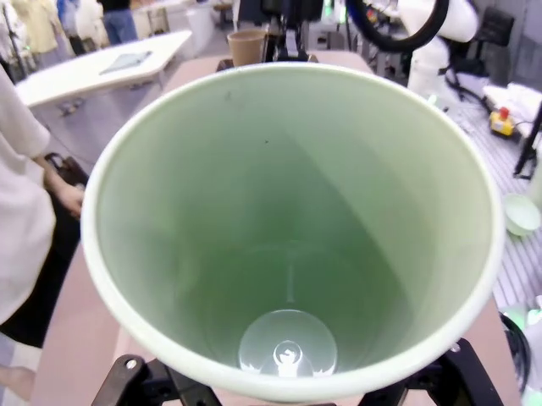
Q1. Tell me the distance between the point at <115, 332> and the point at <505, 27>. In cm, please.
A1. 331.3

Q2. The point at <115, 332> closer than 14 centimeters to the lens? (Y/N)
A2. N

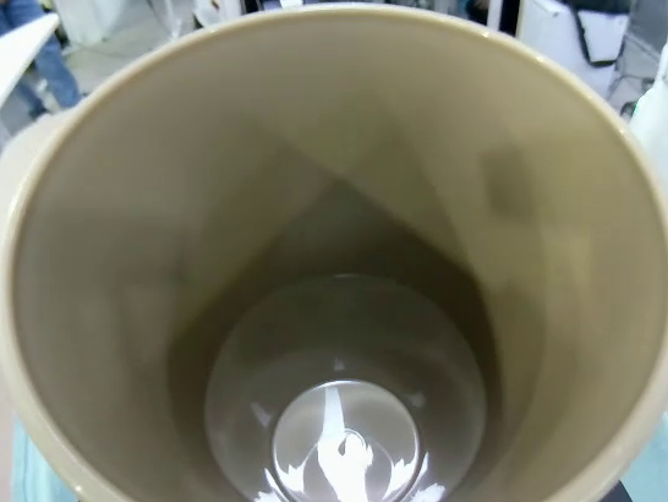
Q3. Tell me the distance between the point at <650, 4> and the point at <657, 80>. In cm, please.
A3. 294.7

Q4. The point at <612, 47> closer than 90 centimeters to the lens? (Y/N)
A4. N

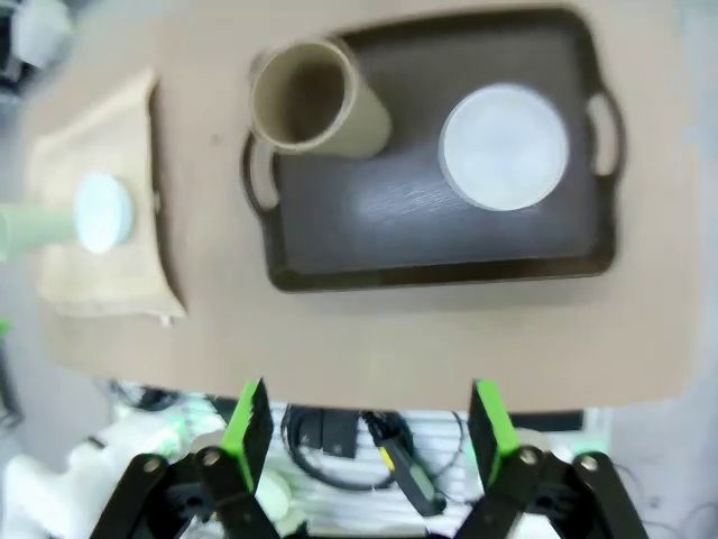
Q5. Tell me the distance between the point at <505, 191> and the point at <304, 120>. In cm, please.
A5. 19.8

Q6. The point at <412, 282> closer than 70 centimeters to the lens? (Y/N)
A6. Y

